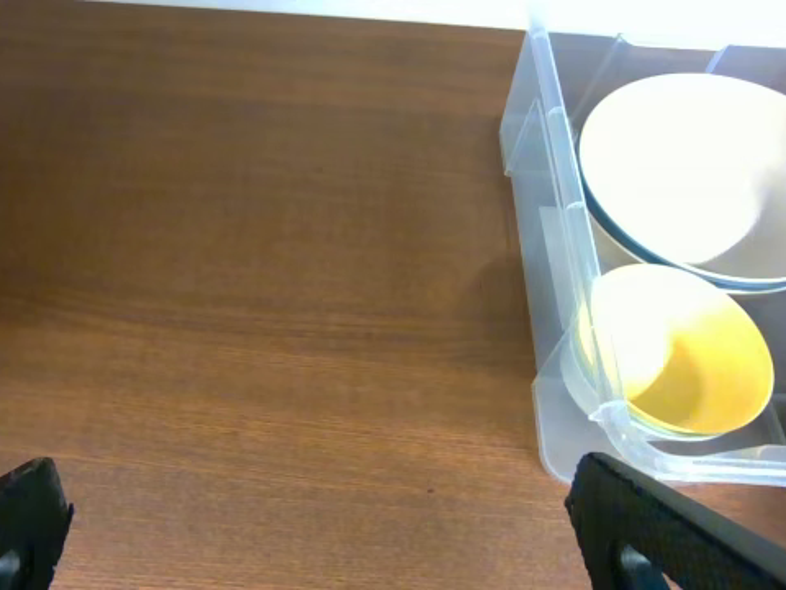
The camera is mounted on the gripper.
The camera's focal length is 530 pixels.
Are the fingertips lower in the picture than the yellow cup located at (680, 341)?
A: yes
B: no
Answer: A
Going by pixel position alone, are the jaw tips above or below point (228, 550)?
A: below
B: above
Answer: B
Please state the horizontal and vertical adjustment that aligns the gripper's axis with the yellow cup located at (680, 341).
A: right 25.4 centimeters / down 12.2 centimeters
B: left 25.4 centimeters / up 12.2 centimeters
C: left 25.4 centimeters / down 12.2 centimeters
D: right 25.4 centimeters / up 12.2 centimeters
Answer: A
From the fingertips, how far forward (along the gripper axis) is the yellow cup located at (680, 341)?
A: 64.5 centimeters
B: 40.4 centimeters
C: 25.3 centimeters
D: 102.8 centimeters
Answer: C
